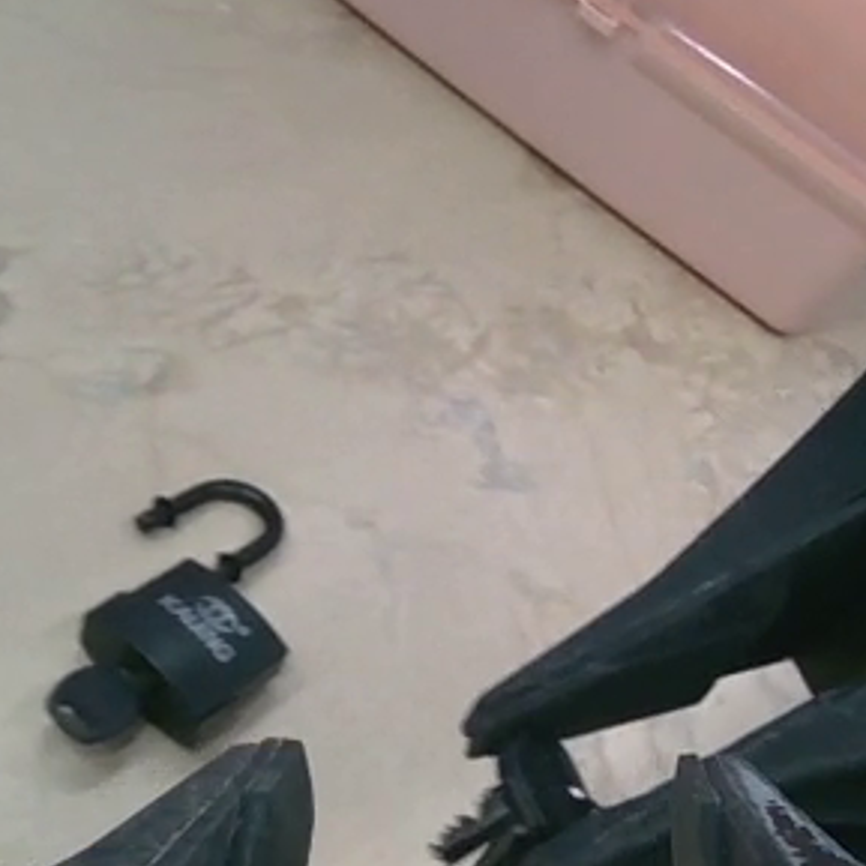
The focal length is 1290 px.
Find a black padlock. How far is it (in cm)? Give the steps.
Pixel: (178, 642)
Opposite edges: (128, 594), (274, 670)
Span in pixels = √((274 - 128)² + (670 - 594)²) = 165 px
True span ≈ 5.6 cm
Distance = focal length × true span / span in pixels = 1290 × 5.6 / 165 = 43.8 cm
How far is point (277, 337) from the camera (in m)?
0.57
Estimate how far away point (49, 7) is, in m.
0.63
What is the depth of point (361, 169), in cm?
65.9
